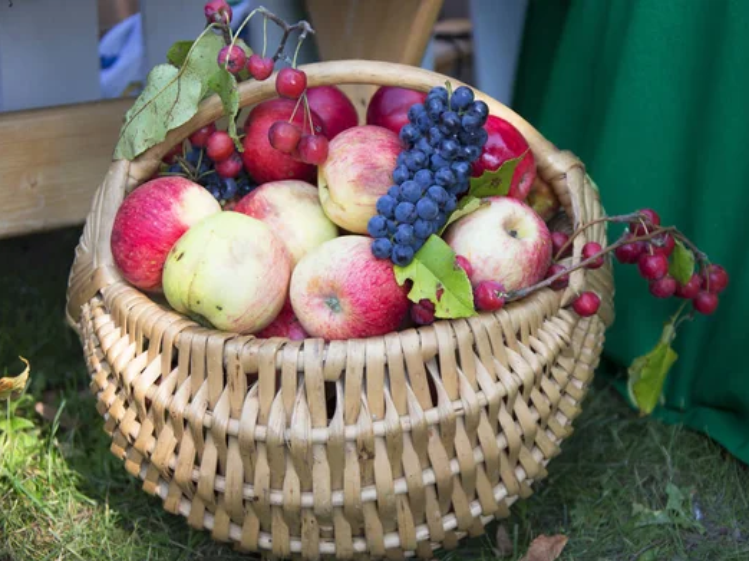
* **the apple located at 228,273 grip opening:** 0.077 m.
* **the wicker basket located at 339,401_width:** 0.294 m.
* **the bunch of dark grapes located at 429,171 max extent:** 0.115 m.
